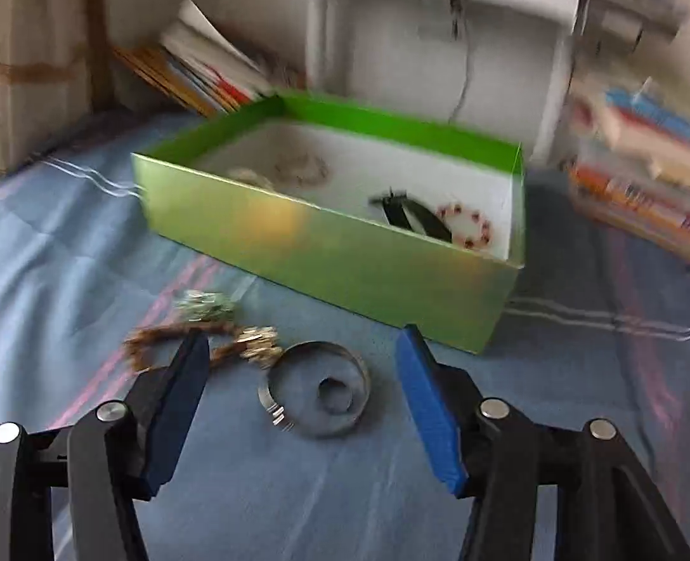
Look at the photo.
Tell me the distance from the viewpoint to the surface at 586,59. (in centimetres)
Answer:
~33.5 cm
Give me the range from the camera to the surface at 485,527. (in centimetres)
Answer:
~5.0 cm
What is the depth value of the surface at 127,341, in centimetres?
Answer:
~21.4 cm
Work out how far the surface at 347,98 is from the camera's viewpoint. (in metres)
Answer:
~0.587 m
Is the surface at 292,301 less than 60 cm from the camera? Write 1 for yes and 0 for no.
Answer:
1
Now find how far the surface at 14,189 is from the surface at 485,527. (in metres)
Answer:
~0.529 m
